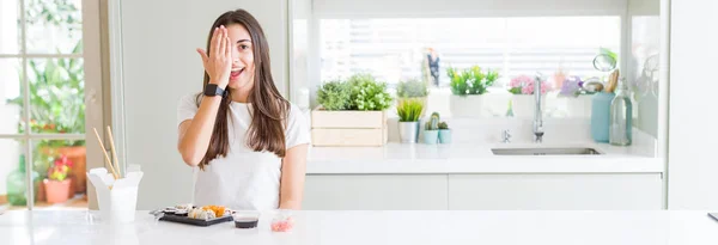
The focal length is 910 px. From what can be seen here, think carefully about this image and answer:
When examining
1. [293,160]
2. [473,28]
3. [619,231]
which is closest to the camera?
[619,231]

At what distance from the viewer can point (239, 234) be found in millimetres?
2207

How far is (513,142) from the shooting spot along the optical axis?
14.1ft

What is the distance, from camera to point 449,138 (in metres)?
4.16

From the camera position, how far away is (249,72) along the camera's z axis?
8.94 ft

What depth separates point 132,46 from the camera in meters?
3.69

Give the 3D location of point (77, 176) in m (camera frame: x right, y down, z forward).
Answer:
(-1.29, 0.25, 4.15)

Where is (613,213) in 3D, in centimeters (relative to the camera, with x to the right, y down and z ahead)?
(69, 25, 247)

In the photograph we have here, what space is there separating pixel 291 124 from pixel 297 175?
0.52ft

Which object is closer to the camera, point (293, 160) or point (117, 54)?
point (293, 160)

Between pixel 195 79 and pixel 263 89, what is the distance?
1.03m

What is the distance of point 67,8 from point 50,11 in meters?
0.09

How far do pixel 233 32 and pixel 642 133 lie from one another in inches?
75.0

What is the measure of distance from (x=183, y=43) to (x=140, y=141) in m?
0.44

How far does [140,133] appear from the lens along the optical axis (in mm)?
3723

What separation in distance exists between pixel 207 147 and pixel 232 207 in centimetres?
20

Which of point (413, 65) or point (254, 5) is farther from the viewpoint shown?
point (413, 65)

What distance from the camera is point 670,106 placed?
353 centimetres

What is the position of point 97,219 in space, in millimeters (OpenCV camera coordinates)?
(-697, 258, 2420)

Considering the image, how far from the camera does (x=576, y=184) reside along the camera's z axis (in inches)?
140

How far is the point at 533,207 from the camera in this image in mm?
3562

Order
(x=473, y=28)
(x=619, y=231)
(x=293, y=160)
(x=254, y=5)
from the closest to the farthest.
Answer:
(x=619, y=231)
(x=293, y=160)
(x=254, y=5)
(x=473, y=28)

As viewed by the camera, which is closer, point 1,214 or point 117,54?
point 1,214
